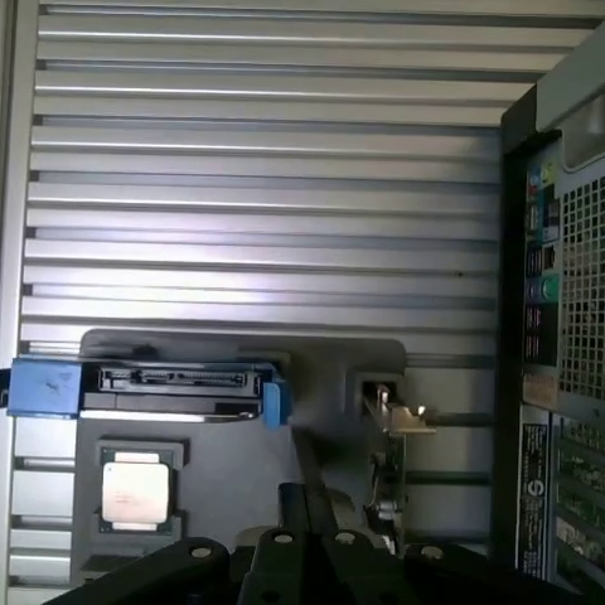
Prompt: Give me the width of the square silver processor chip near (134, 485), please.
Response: 4.2 cm or so.

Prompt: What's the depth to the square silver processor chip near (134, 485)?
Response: That's 31.3 cm.

